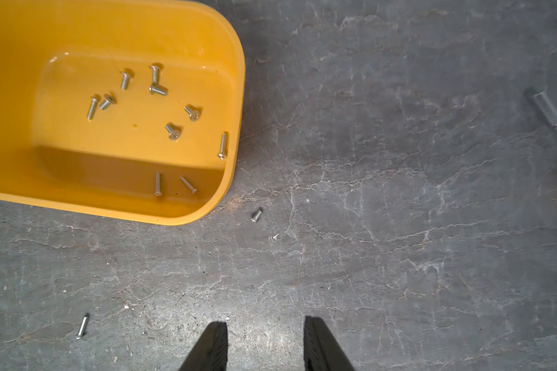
Question: What is the lateral distance, with direction, from the gripper tips to the short screw at pixel (256, 215)?
Answer: 0.5 in to the left

Question: 4 in forward along the gripper axis — would that still leave it short of the short screw at pixel (256, 215)?
(1) Yes (2) No
Answer: 1

